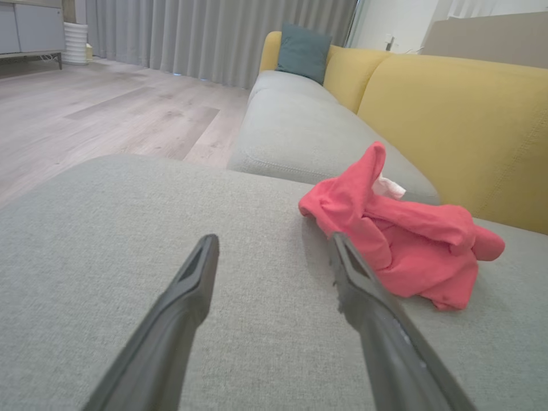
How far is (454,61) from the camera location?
0.94m

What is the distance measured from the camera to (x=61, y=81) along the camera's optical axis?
83.20 inches

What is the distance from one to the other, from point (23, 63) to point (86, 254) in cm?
324.3

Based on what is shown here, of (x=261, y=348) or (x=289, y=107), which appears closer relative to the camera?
(x=261, y=348)

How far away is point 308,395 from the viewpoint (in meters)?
0.19

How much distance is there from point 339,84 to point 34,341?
7.244 feet

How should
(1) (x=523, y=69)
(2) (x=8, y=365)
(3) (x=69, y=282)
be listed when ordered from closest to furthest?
(2) (x=8, y=365), (3) (x=69, y=282), (1) (x=523, y=69)

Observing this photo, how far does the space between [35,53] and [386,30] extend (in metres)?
2.77

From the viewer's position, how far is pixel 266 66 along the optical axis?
105.84 inches

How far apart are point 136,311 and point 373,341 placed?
0.20 m

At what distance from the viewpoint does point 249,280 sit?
0.26m

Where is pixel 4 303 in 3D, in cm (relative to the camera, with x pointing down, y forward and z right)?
(7.4, 19.8, -20.5)

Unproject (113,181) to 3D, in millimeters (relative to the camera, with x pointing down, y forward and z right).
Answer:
(-32, 378, -218)

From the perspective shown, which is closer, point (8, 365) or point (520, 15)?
point (8, 365)

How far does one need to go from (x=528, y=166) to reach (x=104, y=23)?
163.01 inches

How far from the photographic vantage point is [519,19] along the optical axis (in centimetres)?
101.9

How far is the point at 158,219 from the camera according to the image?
315 millimetres

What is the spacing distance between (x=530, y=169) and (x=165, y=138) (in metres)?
1.53

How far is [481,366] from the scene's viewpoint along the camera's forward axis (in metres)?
0.23

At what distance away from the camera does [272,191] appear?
0.43 metres

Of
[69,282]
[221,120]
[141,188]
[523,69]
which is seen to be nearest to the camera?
[69,282]

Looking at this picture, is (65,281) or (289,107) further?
(289,107)

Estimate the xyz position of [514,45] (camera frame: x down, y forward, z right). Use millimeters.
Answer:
(-601, 1027, 903)
